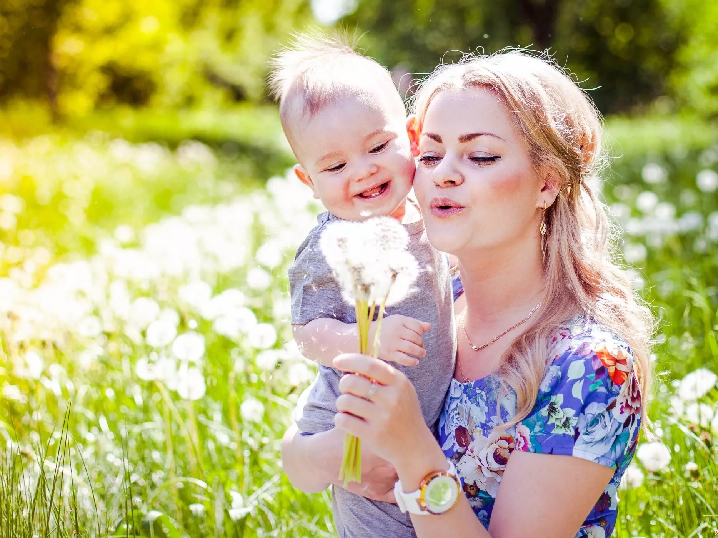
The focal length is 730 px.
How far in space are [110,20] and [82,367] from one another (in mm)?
17219

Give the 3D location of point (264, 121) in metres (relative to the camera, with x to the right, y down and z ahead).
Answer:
(-2.61, -4.08, 20.08)

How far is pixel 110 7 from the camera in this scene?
59.0ft

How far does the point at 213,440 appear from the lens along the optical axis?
297 cm

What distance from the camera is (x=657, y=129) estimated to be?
15.7 meters

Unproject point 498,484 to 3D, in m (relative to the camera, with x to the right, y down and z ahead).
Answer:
(0.33, 0.52, 1.73)

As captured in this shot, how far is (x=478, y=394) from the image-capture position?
5.94ft

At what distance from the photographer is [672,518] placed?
2197mm

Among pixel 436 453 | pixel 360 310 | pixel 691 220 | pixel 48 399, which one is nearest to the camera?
pixel 360 310

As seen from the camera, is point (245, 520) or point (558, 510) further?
point (245, 520)

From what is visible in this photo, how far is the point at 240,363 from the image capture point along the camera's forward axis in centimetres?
347

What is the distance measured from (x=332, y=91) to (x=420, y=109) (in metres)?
0.26

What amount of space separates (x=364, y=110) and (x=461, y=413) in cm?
82

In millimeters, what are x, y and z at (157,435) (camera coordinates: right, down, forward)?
(-835, 688, 3011)

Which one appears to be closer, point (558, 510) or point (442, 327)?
point (558, 510)

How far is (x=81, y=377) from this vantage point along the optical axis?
346 cm

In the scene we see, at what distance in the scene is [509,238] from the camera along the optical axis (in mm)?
1807

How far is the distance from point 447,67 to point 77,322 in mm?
2546

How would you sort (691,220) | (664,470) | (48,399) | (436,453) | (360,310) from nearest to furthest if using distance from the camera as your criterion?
(360,310), (436,453), (664,470), (48,399), (691,220)

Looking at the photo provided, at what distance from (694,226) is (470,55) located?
3192 millimetres

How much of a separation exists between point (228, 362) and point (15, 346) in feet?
3.30

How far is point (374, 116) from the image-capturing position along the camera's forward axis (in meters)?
1.89

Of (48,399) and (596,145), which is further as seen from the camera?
(48,399)
